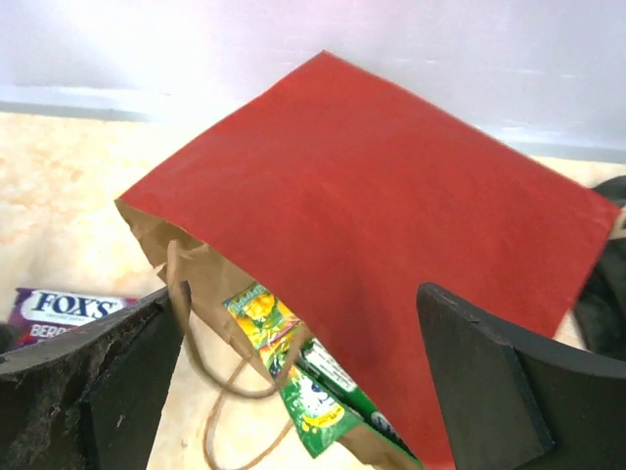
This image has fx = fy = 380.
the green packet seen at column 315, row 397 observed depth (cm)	33.4
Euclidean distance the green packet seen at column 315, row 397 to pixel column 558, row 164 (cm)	40.0
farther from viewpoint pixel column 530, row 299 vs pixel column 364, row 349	pixel column 530, row 299
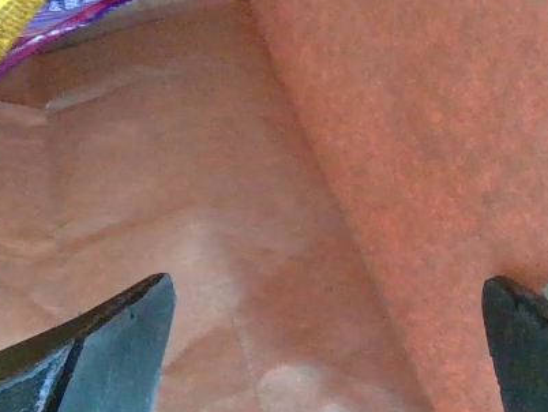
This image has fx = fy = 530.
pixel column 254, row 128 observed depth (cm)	23.7
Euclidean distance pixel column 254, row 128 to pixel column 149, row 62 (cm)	6.4
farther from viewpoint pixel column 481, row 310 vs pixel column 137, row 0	pixel column 137, row 0
